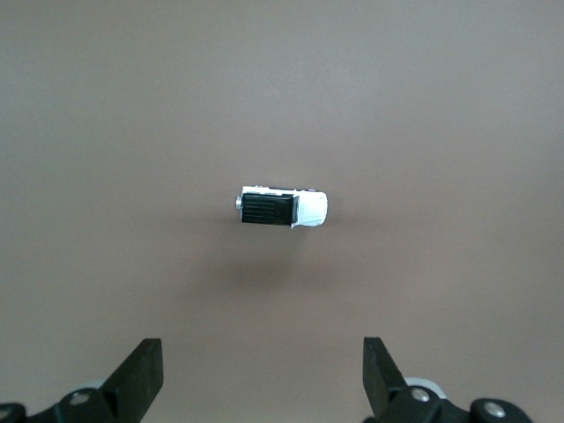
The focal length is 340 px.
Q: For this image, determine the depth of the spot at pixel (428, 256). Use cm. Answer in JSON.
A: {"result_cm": 53.2}
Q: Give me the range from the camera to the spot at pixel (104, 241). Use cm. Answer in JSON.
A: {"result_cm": 53.7}
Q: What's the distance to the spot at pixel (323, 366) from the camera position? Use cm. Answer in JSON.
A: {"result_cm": 57.1}
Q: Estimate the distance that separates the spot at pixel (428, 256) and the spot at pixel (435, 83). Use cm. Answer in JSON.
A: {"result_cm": 25.8}
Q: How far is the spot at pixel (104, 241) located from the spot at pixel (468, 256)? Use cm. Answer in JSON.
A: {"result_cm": 57.3}
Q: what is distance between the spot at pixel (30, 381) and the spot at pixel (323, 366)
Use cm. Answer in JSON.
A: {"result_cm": 50.6}
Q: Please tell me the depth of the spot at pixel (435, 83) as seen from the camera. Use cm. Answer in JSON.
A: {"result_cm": 48.3}
